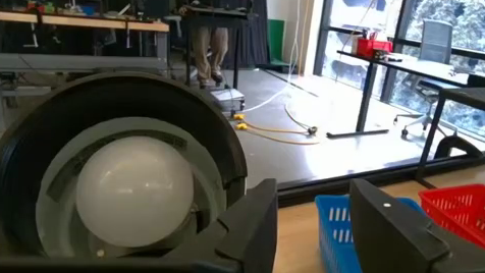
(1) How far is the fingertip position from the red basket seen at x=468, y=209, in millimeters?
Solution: 389 millimeters
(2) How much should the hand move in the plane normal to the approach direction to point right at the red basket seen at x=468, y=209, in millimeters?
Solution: right by 226 millimeters and down by 174 millimeters
